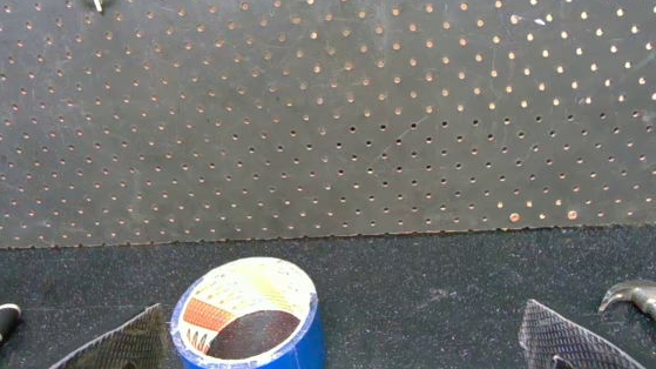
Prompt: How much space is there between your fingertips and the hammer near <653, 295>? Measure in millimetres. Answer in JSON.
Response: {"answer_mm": 280}

